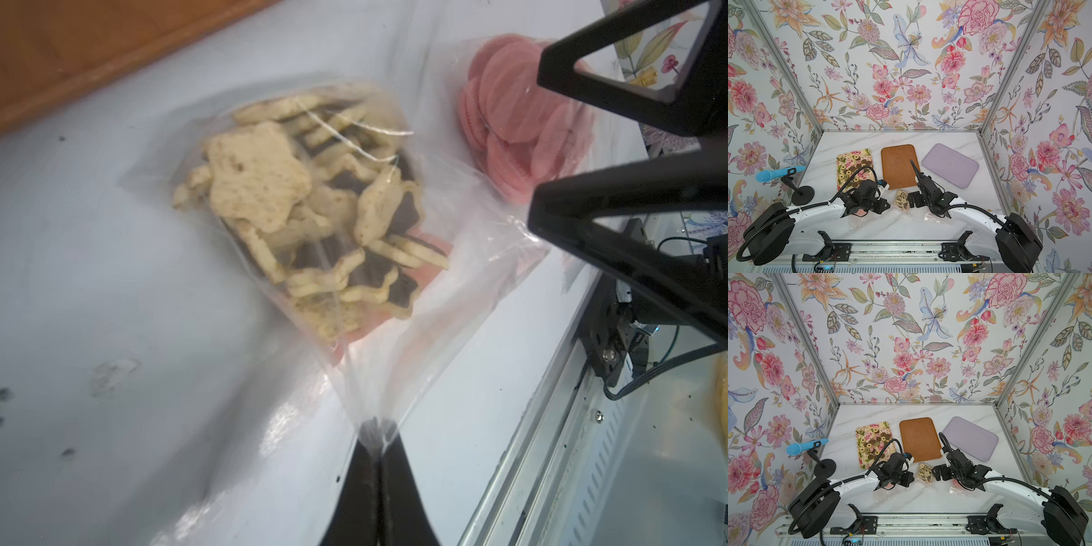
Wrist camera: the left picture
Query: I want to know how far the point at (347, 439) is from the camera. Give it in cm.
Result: 14.2 centimetres
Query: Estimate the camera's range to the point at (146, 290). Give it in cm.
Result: 10.8 centimetres
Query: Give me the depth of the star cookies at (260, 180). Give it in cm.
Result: 9.5 centimetres
